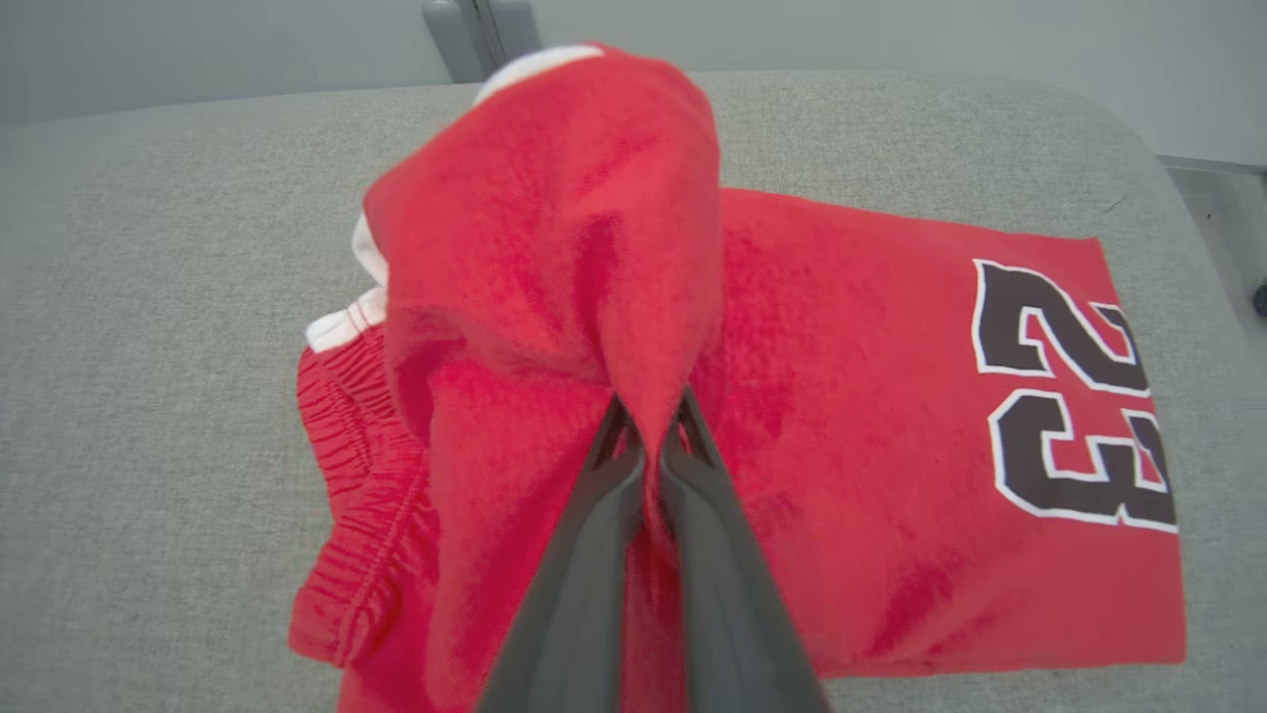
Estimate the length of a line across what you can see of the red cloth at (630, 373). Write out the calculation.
Real size ≈ 31.5 cm
Endpoints: (300, 396), (1128, 339)
Apparent size = √((1128 - 300)² + (396 - 339)²) = 830 px
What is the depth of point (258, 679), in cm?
15.9
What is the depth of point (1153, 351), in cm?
20.9
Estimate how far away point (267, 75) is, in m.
0.53
